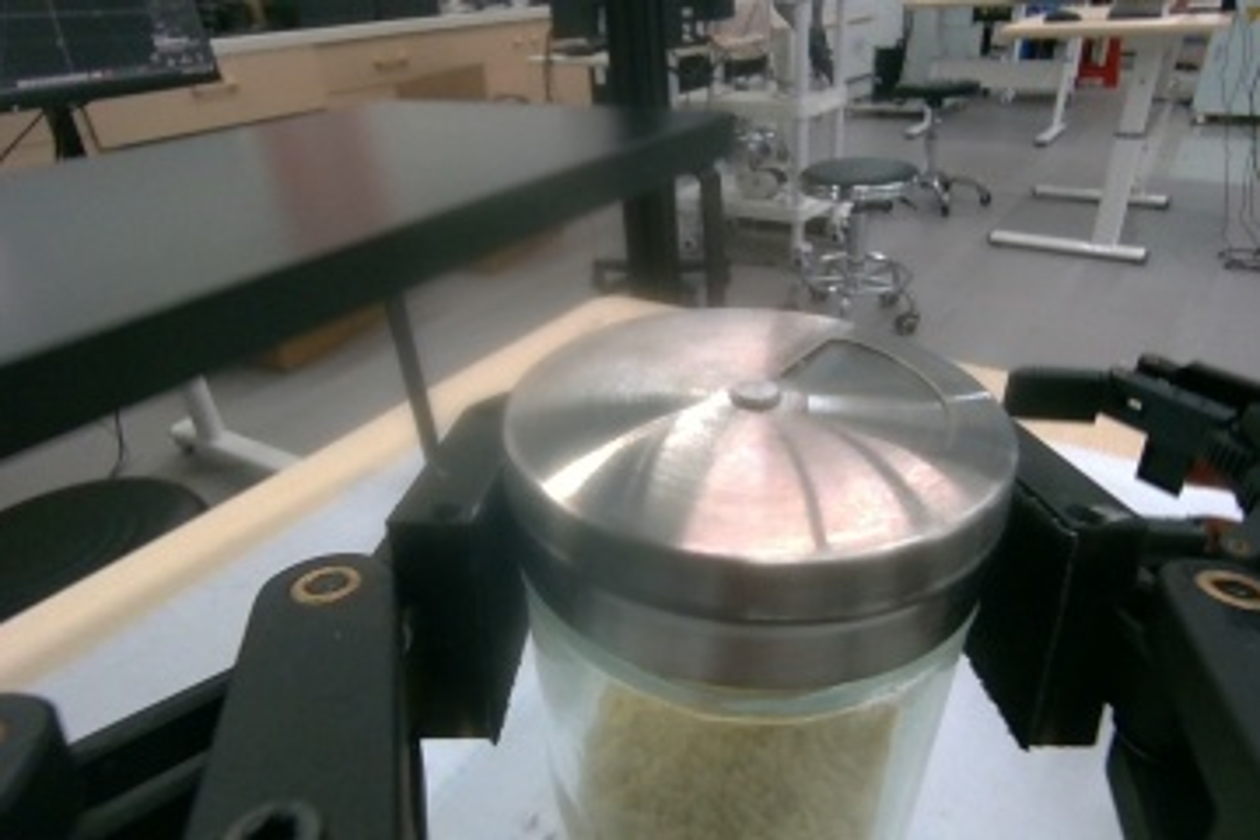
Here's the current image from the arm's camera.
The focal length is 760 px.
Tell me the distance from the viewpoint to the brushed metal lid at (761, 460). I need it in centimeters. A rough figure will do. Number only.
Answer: 7
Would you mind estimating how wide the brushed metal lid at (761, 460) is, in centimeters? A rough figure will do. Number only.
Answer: 5
